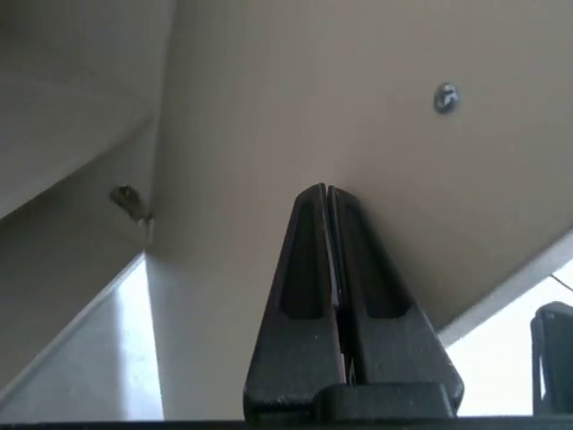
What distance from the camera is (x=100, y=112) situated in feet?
1.341

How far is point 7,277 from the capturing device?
488 millimetres

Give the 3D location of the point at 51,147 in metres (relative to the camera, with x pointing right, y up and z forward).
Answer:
(-0.207, 0.060, 0.348)

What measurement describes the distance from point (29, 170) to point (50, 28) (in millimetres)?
207

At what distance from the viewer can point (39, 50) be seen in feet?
1.436

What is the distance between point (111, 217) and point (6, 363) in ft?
0.736

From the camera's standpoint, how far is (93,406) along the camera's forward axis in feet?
2.041

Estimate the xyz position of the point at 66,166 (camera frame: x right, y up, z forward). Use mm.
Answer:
(-192, 42, 343)

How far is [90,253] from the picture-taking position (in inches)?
21.53

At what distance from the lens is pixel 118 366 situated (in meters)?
0.672

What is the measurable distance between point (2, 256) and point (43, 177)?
25.7 centimetres

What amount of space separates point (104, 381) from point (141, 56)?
0.524 meters

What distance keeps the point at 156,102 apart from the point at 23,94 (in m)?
0.127

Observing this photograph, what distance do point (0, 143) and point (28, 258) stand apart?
0.241 m

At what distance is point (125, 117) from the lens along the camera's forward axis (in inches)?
16.60

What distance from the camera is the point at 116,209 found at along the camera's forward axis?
0.563m

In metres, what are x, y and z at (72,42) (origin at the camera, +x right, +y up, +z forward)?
(-0.236, 0.191, 0.434)

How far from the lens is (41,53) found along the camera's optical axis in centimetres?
43.5
